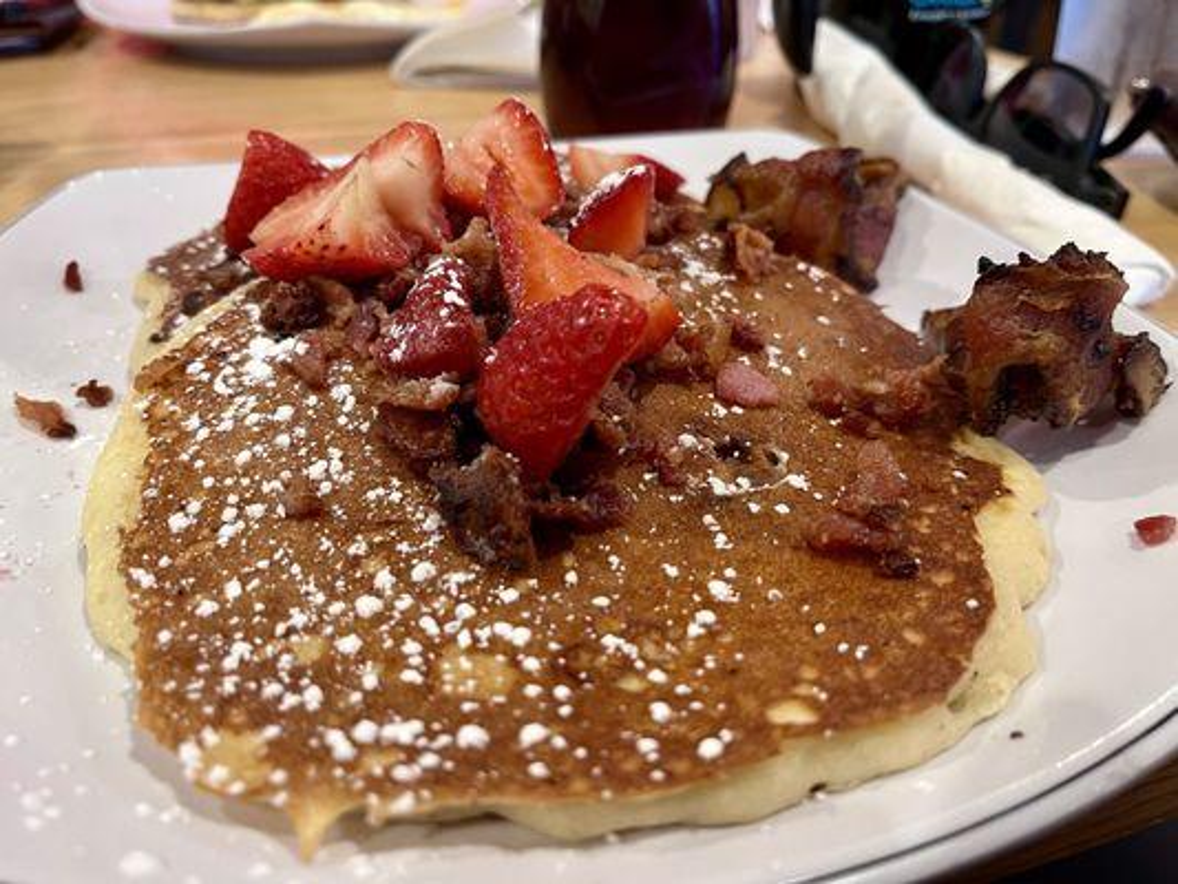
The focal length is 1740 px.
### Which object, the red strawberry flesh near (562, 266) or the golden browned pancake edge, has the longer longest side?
The golden browned pancake edge

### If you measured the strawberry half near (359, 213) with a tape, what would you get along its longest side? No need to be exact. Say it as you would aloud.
Four centimetres

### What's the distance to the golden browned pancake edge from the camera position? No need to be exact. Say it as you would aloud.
Twenty-seven centimetres

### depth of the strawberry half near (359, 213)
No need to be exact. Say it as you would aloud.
Thirty-five centimetres

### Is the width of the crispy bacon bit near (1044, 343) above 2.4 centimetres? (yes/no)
Yes

